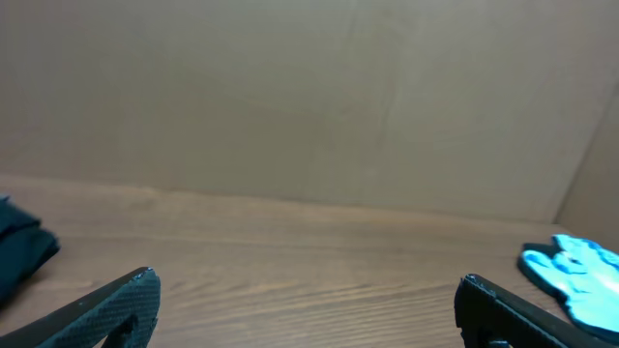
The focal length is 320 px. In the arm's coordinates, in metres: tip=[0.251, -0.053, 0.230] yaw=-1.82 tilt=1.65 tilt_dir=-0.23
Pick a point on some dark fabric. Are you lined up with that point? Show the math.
Dark fabric: pixel (29, 245)
Spot straight below the gripper: below the image
Offset right in the image ~ -0.250 m
Offset up in the image ~ 0.191 m
Image right, in the arm's axes = (cos(yaw), sin(yaw)) = (cos(-1.82), sin(-1.82)) = (-0.247, -0.969)
Image up, in the arm's axes = (-sin(yaw), cos(yaw)) = (0.969, -0.247)
Move = offset right * image right + offset up * image up = -0.250 * (-0.247, -0.969) + 0.191 * (0.969, -0.247) = (0.247, 0.195) m
Target = tip + move = (0.251, -0.053) + (0.247, 0.195) = (0.498, 0.142) m
Distance to move = sqrt(0.247**2 + 0.195**2) = 0.315 m
Lined up (within 0.02 m)? 0.315 >= 0.02, so no
